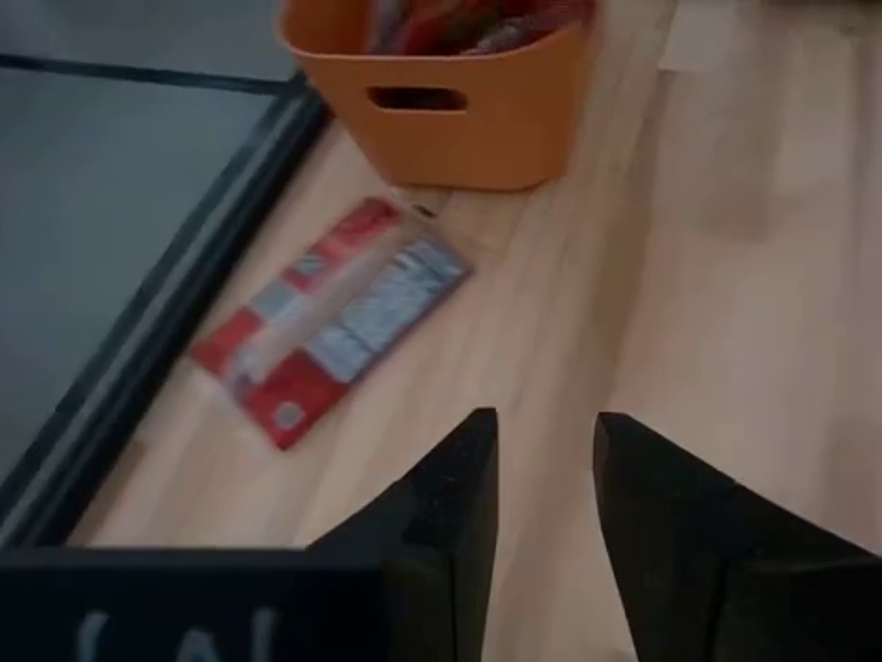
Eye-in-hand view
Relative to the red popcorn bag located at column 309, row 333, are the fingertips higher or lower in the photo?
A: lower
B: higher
A
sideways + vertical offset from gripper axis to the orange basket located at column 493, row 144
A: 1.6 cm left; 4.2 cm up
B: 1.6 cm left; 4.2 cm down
A
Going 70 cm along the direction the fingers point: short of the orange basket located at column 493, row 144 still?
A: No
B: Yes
A
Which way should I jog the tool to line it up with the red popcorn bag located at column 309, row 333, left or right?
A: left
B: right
A
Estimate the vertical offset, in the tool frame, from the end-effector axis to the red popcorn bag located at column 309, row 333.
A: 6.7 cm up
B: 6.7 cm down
B
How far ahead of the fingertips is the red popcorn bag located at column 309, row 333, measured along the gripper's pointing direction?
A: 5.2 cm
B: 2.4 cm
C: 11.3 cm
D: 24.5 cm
D
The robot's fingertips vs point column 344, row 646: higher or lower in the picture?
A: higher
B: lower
A
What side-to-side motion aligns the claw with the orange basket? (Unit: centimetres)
1.6 cm left
